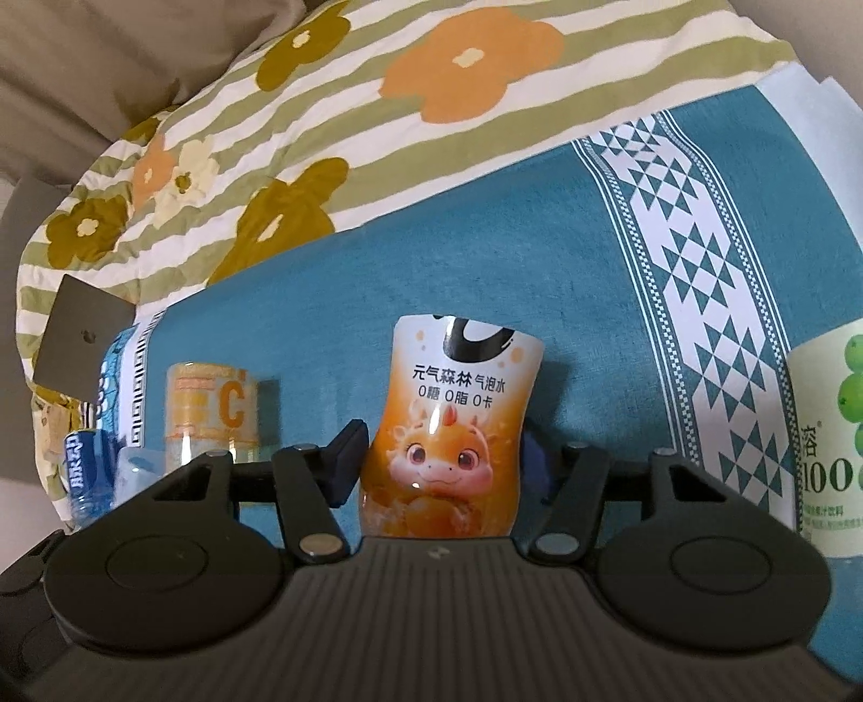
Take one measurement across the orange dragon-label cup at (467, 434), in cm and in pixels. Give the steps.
Actual span ≈ 4.4 cm
Endpoints: (381, 421), (520, 443)
Span in pixels = √((520 − 381)² + (443 − 421)²) = 141 px
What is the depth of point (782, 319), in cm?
12.7
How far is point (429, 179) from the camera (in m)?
0.448
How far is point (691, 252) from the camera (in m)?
0.153
